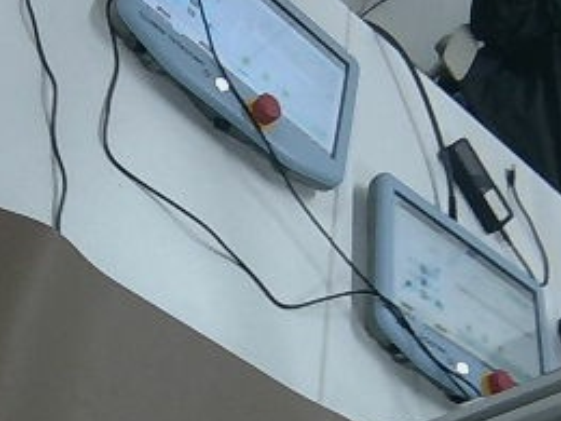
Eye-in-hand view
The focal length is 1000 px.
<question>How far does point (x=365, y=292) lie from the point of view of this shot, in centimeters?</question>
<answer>103.9</answer>
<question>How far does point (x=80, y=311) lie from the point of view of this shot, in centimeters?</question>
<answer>61.6</answer>
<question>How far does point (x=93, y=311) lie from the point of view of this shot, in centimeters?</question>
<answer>62.4</answer>
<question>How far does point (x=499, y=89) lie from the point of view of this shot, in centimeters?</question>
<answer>180.6</answer>
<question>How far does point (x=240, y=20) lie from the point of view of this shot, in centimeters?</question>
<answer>106.5</answer>
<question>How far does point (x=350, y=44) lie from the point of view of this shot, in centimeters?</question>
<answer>127.8</answer>
